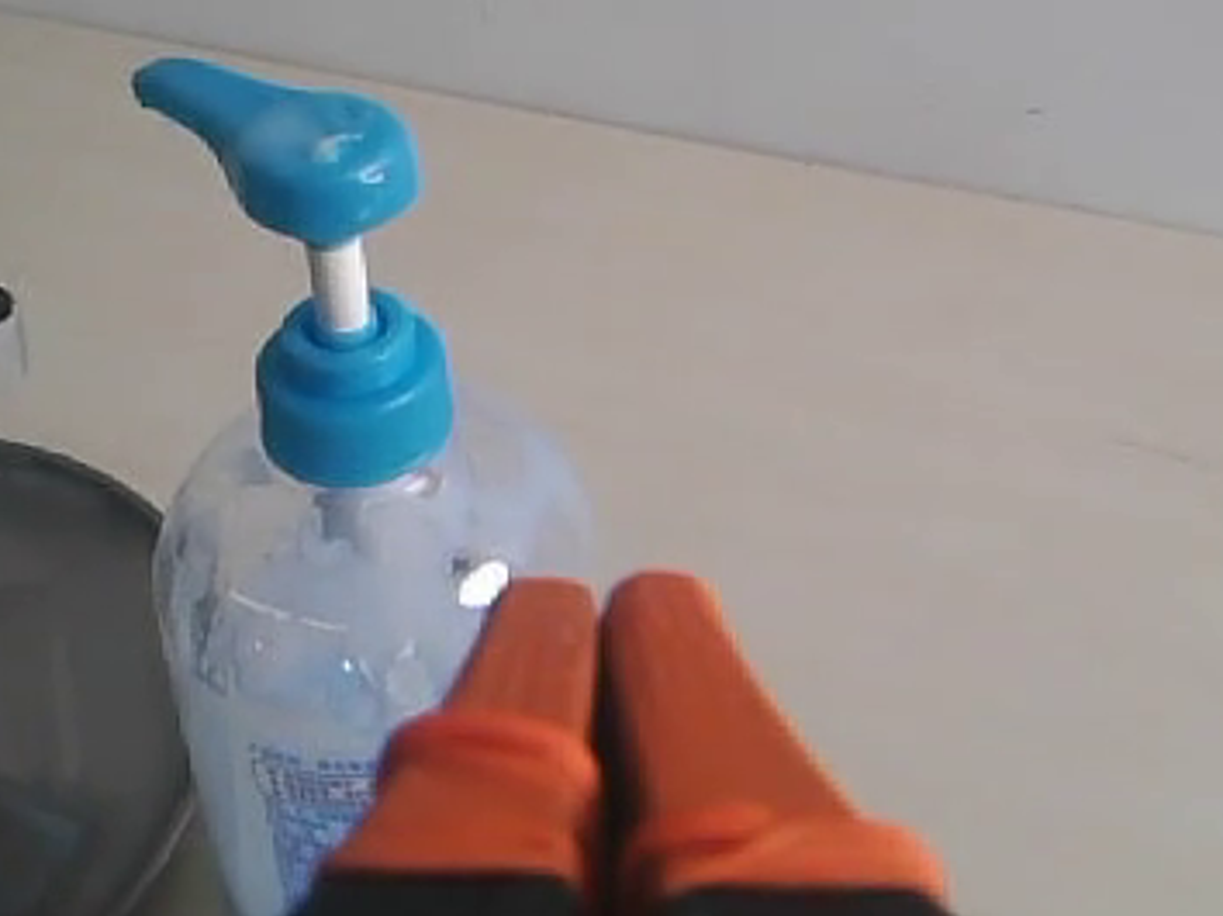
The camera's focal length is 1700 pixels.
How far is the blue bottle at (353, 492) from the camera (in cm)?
33.2
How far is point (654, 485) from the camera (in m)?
0.587
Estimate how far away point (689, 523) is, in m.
0.572
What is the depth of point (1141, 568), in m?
0.550
